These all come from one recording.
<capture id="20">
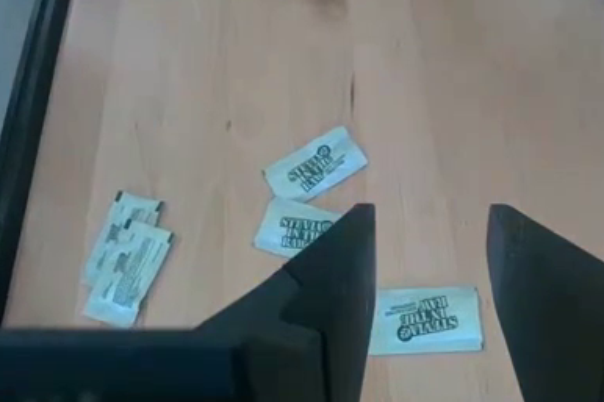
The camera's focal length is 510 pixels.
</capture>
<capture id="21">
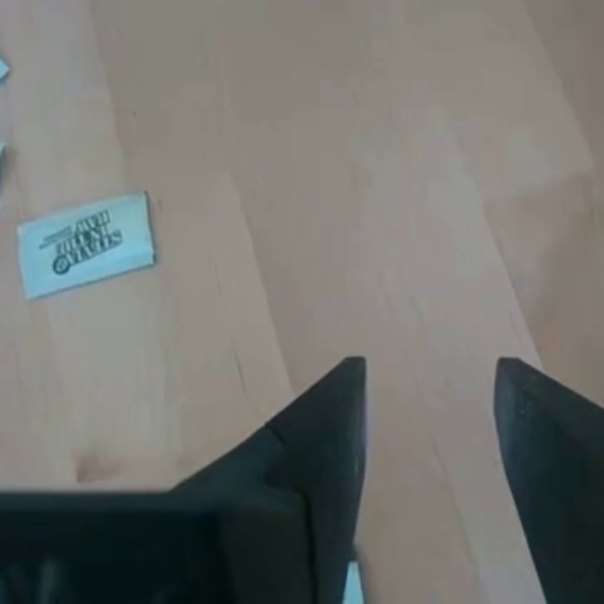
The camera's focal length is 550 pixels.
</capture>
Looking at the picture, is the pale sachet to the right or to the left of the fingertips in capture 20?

Right

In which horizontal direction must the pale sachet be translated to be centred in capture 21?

Right

